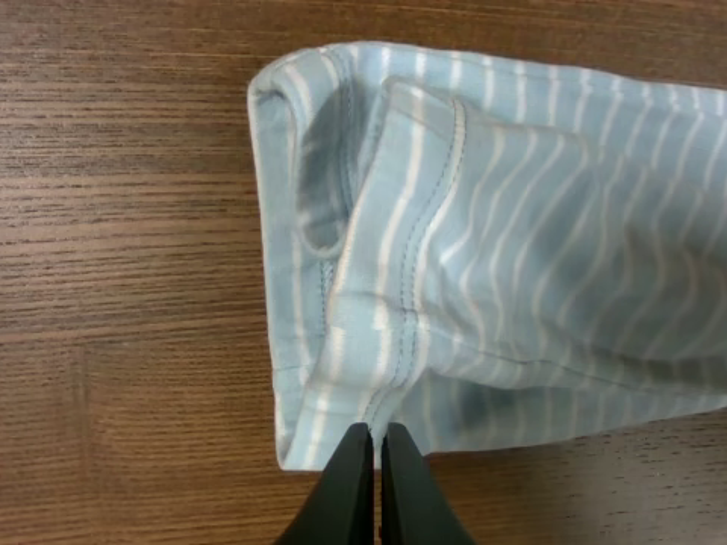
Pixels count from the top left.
Quick one: depth of the surface at column 244, row 117, in cm? Just the number.
Answer: 14.2
Quick one: depth of the surface at column 485, row 361, in cm? Just the number.
Answer: 14.2
Quick one: depth of the surface at column 508, row 448, in cm? Just the number.
Answer: 17.1
Quick one: depth of the surface at column 64, row 164, in cm? Just the number.
Answer: 13.9
Quick one: depth of the surface at column 106, row 483, in cm? Just the number.
Answer: 15.6
Quick one: depth of the surface at column 526, row 417, in cm? Just the number.
Answer: 16.3
